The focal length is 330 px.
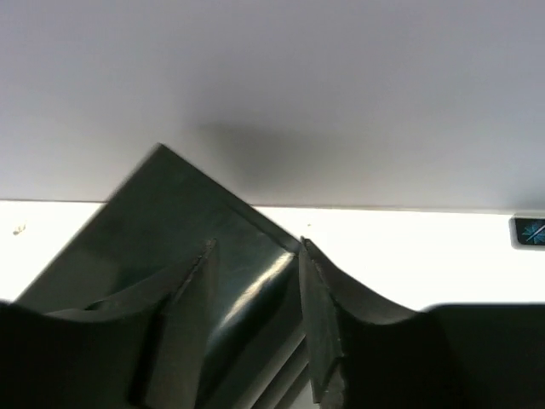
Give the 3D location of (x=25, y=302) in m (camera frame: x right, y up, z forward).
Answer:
(-0.180, -0.067, 0.240)

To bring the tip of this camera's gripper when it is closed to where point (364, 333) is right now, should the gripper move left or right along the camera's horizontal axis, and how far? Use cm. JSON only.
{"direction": "right", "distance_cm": 2.1}

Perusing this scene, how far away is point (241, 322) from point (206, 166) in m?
0.216

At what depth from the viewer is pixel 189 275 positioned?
10.1 centimetres

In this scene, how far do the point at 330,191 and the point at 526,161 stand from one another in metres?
0.173

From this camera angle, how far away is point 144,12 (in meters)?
0.191

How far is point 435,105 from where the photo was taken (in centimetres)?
22.3

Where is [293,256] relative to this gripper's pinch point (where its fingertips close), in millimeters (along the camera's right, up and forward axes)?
(18, -10, 39)

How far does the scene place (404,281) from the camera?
0.334 metres

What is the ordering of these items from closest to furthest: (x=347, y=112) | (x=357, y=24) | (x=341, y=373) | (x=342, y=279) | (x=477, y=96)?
(x=341, y=373) < (x=342, y=279) < (x=357, y=24) < (x=477, y=96) < (x=347, y=112)

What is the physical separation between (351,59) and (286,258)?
0.125 meters

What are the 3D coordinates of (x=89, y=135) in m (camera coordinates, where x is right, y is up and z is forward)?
(-0.187, 0.075, 0.338)

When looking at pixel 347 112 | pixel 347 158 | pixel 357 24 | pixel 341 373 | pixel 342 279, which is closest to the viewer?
pixel 341 373

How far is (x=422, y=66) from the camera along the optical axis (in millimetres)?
196

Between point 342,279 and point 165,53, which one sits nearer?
point 342,279

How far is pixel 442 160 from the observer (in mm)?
278

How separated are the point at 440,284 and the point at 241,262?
0.225m

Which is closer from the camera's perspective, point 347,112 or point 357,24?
point 357,24

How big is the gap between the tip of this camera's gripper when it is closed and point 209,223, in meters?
0.073

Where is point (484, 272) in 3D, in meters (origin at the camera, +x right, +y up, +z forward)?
(0.200, -0.059, 0.313)

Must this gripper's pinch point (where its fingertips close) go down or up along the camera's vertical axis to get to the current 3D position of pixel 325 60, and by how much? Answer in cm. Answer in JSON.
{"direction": "up", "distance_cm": 10.8}

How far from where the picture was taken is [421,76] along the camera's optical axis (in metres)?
0.203

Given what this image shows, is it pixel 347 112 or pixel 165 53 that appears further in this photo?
pixel 347 112

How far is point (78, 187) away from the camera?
0.479 m

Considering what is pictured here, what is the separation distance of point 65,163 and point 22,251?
23.8 cm

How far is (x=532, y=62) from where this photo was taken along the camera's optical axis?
182mm

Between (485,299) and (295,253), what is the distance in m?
0.224
